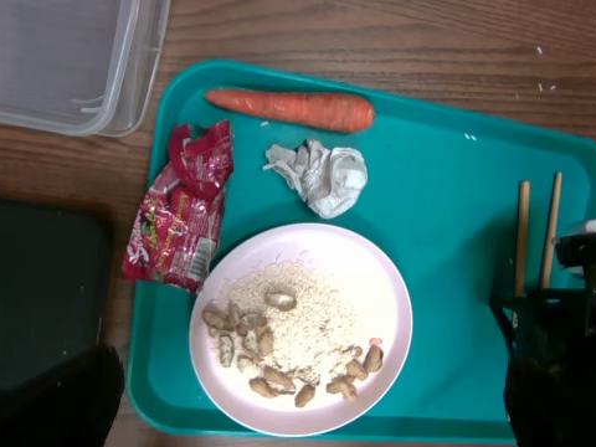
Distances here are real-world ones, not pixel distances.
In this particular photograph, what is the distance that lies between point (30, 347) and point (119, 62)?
0.235 meters

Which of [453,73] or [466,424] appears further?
[466,424]

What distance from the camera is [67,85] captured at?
11.96 inches

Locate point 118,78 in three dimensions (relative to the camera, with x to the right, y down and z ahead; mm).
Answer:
(-93, -75, 211)

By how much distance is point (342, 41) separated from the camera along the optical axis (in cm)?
32.7

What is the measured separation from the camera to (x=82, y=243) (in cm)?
31.1

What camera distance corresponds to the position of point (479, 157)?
35.5cm

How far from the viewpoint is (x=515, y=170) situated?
363mm

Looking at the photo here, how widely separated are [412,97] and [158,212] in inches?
9.01

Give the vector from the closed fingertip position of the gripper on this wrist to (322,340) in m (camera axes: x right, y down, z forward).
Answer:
(0.018, 0.066, 0.247)

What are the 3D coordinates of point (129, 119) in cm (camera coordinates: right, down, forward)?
(-12.3, -7.6, 30.1)

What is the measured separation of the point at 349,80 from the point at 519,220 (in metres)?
0.204

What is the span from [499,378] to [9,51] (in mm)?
502

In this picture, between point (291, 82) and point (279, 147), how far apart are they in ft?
0.163

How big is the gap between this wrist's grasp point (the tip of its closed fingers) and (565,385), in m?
0.052

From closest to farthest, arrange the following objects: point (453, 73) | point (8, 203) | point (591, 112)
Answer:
point (8, 203) → point (453, 73) → point (591, 112)

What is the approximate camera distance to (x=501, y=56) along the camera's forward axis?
0.348 m

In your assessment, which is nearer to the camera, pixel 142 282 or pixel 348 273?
pixel 142 282

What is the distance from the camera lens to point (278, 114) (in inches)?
12.13

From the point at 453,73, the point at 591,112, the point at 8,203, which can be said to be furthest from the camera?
the point at 591,112

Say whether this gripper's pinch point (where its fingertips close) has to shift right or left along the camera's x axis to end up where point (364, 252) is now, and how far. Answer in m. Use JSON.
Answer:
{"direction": "right", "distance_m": 0.053}

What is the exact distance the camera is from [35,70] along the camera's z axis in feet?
0.983

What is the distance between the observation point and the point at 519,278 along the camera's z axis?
373mm

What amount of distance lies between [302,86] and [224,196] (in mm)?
105

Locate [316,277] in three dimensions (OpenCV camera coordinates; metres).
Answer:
(0.015, 0.046, 0.341)

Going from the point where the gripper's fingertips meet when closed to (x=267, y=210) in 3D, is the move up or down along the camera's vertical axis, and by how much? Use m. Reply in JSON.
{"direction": "up", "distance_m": 0.045}

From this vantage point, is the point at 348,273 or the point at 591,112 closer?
the point at 348,273
